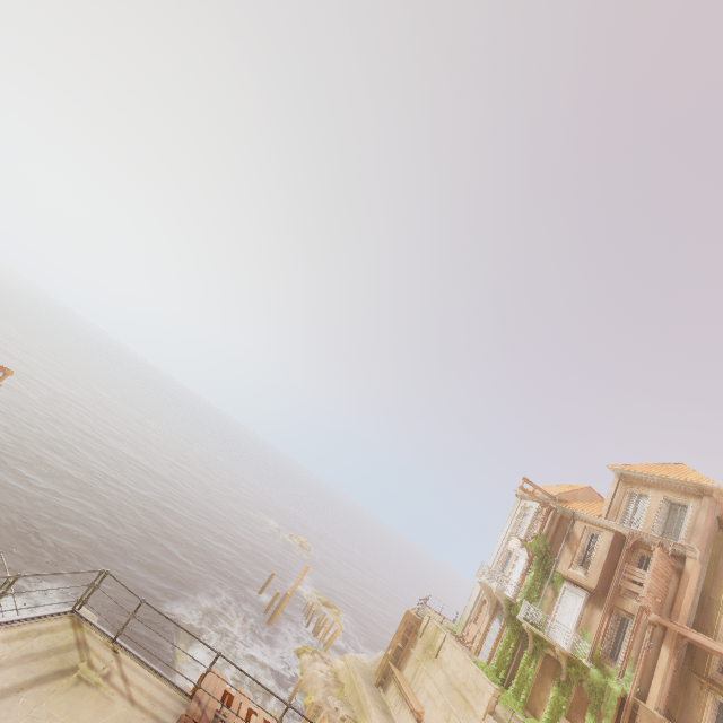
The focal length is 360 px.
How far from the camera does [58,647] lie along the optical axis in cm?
734

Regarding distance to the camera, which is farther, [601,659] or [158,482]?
[158,482]

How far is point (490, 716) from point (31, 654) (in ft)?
68.3

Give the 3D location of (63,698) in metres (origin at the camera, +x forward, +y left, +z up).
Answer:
(6.48, 5.33, -6.04)

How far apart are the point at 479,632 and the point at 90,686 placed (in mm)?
28757

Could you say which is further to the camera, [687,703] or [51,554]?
[51,554]

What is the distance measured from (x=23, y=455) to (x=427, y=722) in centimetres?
3885

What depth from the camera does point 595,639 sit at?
21.0 m

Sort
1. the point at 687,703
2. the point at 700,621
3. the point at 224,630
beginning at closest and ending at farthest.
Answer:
the point at 687,703 < the point at 700,621 < the point at 224,630

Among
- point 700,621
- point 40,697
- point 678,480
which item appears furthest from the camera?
point 678,480

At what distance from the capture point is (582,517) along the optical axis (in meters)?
26.2

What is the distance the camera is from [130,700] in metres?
7.26

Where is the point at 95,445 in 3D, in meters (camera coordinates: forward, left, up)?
(48.81, 35.92, -11.36)

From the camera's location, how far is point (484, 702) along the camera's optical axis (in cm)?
1856

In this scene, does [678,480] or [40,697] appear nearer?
[40,697]

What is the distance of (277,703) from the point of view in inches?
864

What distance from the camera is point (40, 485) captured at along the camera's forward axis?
30.2 meters

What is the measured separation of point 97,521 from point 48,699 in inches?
1209

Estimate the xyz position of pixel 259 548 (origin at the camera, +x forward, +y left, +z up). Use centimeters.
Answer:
(5247, 1484, -2714)

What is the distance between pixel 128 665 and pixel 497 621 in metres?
27.3

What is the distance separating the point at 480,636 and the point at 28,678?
29.7 meters

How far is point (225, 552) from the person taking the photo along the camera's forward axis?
42469mm

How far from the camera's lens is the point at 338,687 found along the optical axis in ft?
81.7
